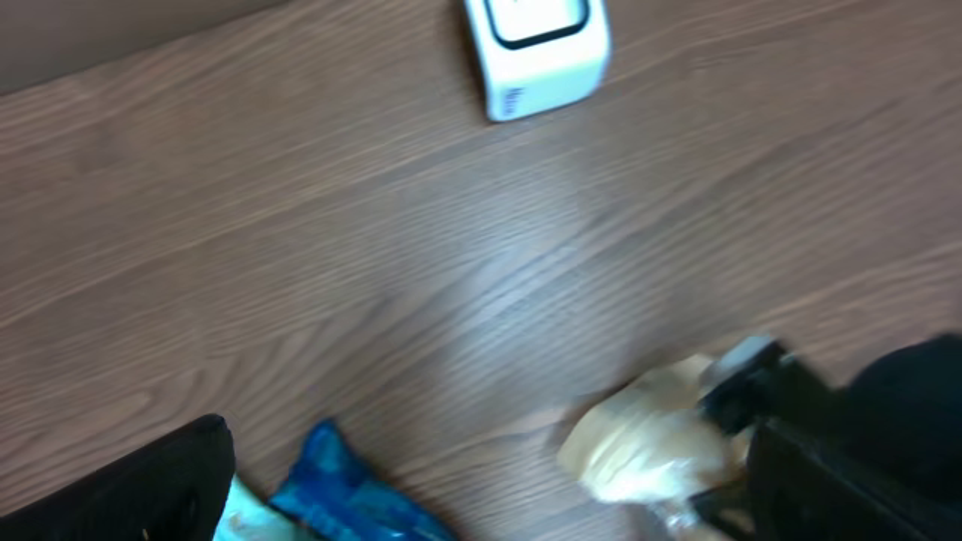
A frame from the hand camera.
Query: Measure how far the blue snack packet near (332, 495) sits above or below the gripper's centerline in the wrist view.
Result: down 7.6 in
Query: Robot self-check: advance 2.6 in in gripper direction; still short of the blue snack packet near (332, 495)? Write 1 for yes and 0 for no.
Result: 1
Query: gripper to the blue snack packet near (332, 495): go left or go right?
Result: left
